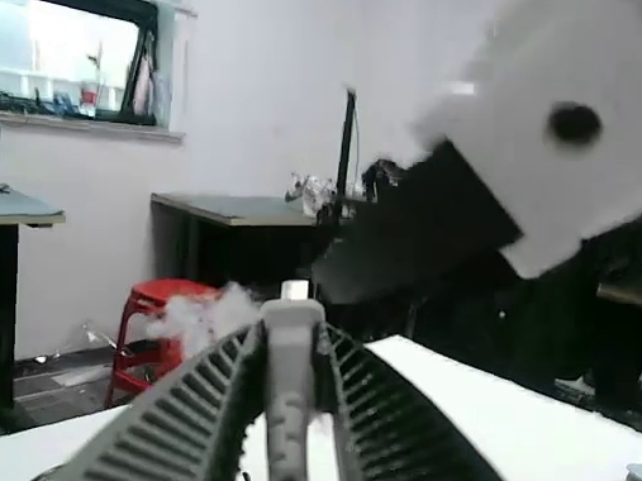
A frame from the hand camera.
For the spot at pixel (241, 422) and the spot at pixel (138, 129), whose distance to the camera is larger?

The spot at pixel (138, 129).

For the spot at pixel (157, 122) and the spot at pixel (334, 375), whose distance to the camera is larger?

The spot at pixel (157, 122).

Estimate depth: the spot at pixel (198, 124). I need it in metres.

2.53 m.

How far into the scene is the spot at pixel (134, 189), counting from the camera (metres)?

2.40 m.

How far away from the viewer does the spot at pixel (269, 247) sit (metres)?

2.33 m.

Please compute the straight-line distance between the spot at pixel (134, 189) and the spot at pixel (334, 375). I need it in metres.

2.44 m.

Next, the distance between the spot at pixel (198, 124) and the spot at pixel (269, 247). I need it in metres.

0.67 m.

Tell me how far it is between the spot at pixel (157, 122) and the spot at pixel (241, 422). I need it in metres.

2.49 m.

